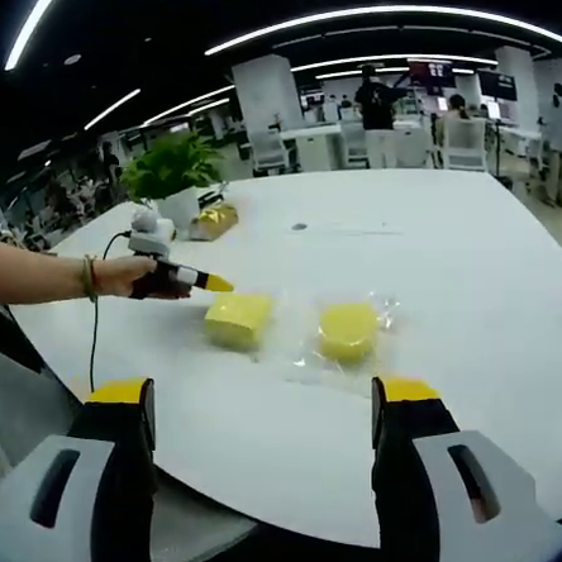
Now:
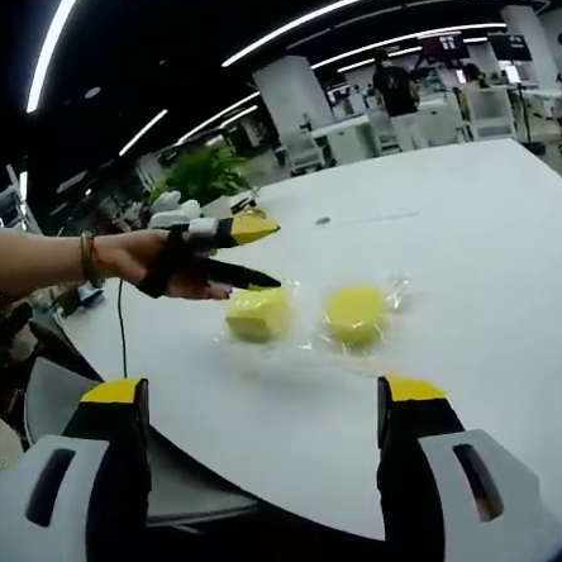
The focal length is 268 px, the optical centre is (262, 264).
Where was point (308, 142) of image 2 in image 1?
[276, 143]
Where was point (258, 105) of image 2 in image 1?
[231, 99]
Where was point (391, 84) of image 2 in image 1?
[375, 99]
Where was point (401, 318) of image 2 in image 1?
[391, 337]
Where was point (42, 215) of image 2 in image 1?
[0, 182]
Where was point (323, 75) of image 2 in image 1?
[301, 79]
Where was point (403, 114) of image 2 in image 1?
[376, 130]
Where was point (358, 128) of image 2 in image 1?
[329, 137]
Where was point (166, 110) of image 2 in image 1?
[139, 90]
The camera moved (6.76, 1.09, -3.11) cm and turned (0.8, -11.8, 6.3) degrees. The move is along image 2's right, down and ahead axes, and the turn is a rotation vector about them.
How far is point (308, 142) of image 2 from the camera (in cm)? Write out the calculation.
Match in image 1: (276, 143)
Lens distortion: too large to triangulate
Depth ≈ 327.2 cm
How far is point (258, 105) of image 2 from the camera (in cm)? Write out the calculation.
Match in image 1: (231, 99)
Lens distortion: too large to triangulate
Depth ≈ 484.3 cm
